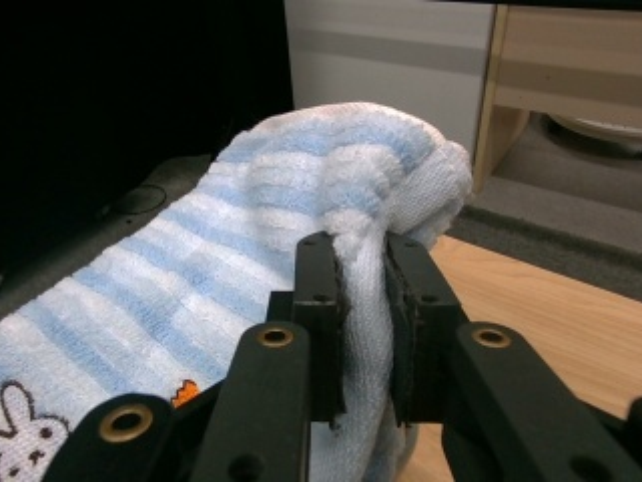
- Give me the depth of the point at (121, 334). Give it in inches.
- approx. 4.5 in
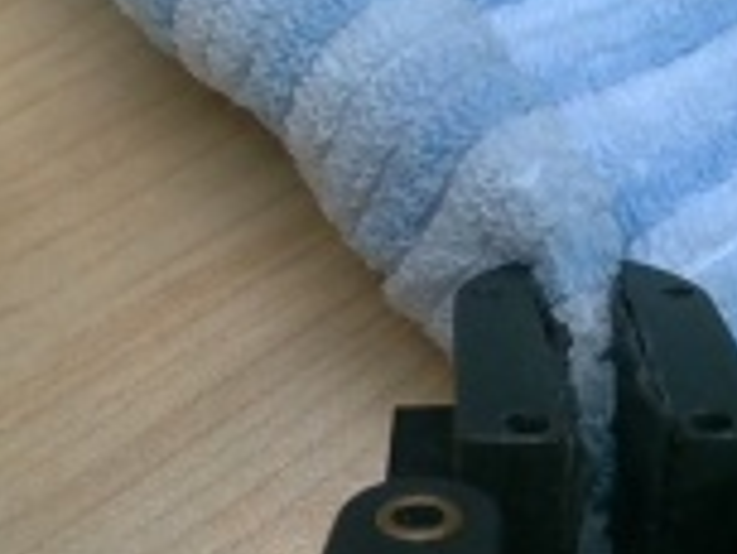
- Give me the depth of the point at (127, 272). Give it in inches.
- approx. 5.0 in
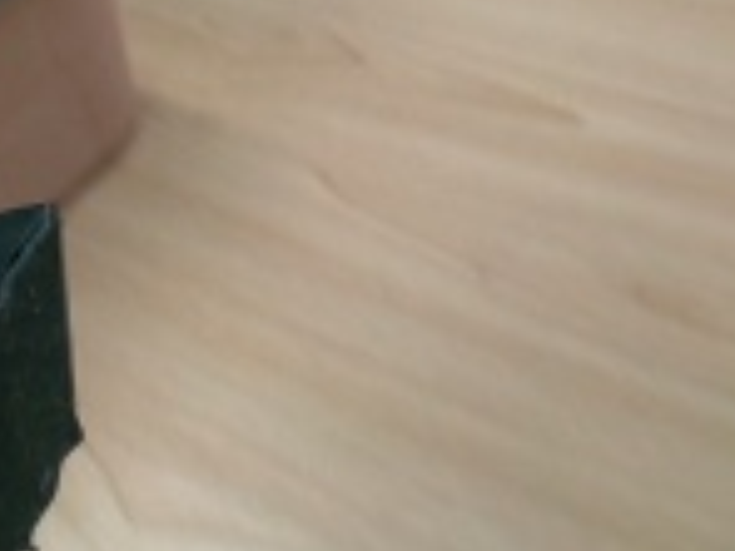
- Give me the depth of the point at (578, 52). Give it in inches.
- approx. 12.8 in
